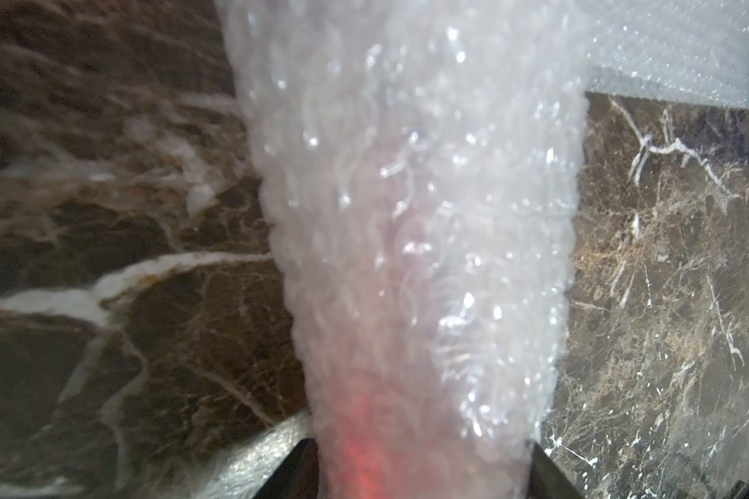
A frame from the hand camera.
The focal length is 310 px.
Query: How far do I need to slide sideways to line up with the bubble wrap at pixel x=669, y=49?
Result: right by 152 millimeters
Query: How far past the fingertips, in the pointing direction, is the bubble wrap at pixel x=669, y=49?
Result: roughly 163 millimeters
